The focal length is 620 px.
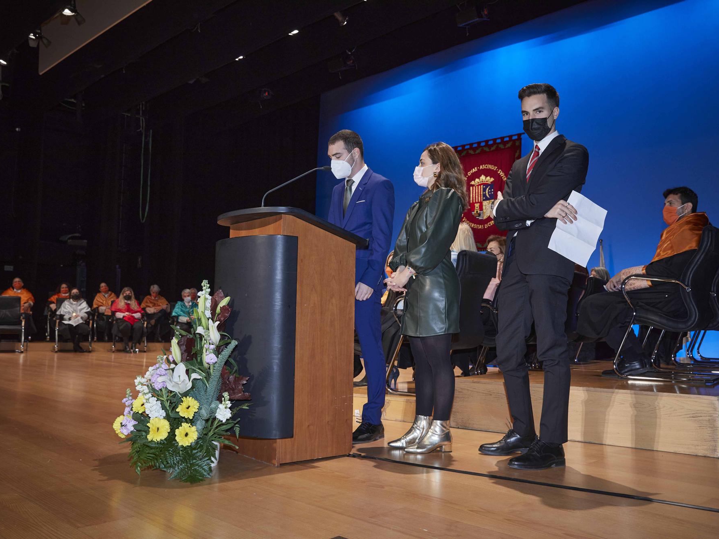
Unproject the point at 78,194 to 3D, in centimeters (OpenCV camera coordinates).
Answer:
(-585, -157, 1296)

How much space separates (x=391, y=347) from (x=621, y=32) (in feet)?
19.7

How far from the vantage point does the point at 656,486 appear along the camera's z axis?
201 centimetres

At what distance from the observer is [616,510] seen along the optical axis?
171 centimetres

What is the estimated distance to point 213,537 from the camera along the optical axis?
143 centimetres

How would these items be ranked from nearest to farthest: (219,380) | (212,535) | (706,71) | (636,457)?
(212,535) → (219,380) → (636,457) → (706,71)

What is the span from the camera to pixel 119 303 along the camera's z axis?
9.89 metres

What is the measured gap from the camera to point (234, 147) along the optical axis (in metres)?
12.8

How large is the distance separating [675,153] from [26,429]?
7034mm

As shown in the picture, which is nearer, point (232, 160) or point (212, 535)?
point (212, 535)

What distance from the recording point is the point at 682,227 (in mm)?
3538

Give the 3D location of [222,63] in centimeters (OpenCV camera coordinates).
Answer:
(-202, -303, 913)

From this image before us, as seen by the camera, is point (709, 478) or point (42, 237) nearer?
point (709, 478)

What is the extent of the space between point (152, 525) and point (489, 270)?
2352mm

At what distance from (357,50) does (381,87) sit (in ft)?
2.35

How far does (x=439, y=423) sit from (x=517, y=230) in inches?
32.7

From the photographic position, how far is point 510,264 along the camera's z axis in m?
2.46

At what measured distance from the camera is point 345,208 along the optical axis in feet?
9.59

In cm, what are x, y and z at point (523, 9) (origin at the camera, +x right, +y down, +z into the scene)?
(224, -354, 843)

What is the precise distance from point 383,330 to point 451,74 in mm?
6696

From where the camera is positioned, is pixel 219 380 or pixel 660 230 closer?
pixel 219 380

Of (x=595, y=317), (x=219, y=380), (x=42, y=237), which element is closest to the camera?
(x=219, y=380)

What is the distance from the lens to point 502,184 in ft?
27.9
